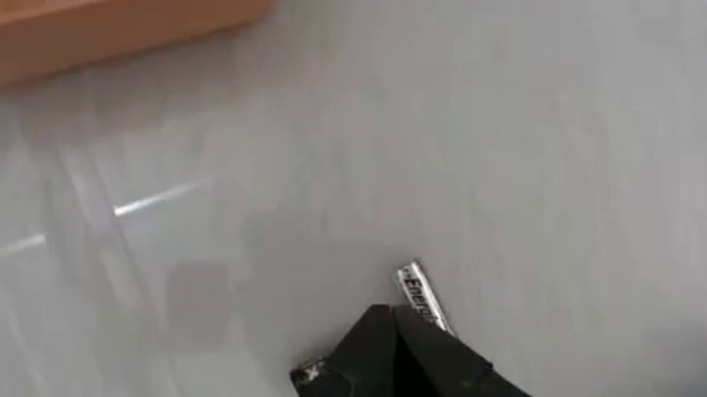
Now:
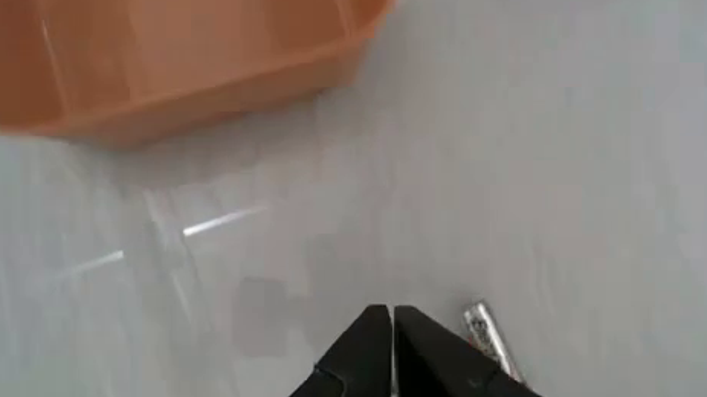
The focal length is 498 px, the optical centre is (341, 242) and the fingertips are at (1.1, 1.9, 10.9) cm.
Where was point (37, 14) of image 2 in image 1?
out of view
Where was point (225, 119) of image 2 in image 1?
[127, 62]
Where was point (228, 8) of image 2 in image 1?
out of view
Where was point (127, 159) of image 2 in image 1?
[7, 103]
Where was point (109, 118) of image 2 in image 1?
out of view
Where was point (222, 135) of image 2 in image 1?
[125, 80]
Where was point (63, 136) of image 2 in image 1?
out of view
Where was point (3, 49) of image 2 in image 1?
out of view
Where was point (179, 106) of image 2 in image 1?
[60, 31]
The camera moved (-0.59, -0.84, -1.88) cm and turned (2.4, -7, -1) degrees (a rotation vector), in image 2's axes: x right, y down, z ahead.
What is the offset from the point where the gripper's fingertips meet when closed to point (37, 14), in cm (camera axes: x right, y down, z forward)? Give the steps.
In image 1: out of view, so can't triangulate
Estimated depth ≈ 21.4 cm
Right of the camera ≈ -13.3 cm
Down from the camera ≈ -9.9 cm
From the fingertips = (right, down, depth) − fingertips = (-13.3, -9.9, 21.4) − (1.1, 1.9, 10.9) = (-14.4, -11.8, 10.5) cm
Between the fingers? no
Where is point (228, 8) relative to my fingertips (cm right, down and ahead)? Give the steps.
In image 1: out of view, so can't triangulate
Estimated depth ≈ 22.1 cm
Right of the camera = (x − centre x) × depth / focal length = (228 − 341) × 22.1 / 498 = -5.0 cm
Down from the camera = (y − centre y) × depth / focal length = (8 − 242) × 22.1 / 498 = -10.4 cm
From the fingertips = (right, down, depth) − fingertips = (-5.0, -10.4, 22.1) − (1.1, 1.9, 10.9) = (-6.1, -12.3, 11.2) cm
Between the fingers? no
